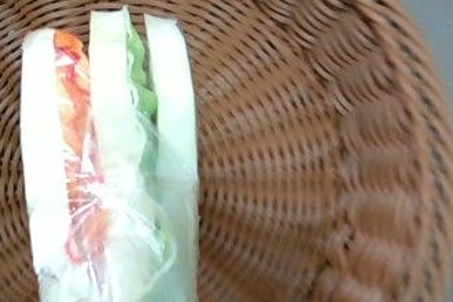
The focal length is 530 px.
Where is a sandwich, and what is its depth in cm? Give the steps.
Pixel: (111, 207)
Edge pixels: (29, 222), (197, 216)
Span in the image = √((197 − 29)² + (222 − 216)²) = 168 px
True span ≈ 4.2 cm
Distance from the camera = focal length × true span ÷ span in the image = 530 × 4.2 ÷ 168 = 13.2 cm
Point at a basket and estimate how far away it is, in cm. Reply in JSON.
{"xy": [310, 111], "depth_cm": 26.1}
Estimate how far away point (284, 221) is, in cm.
26.4
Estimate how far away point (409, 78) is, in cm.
21.2
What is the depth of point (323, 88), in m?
0.262
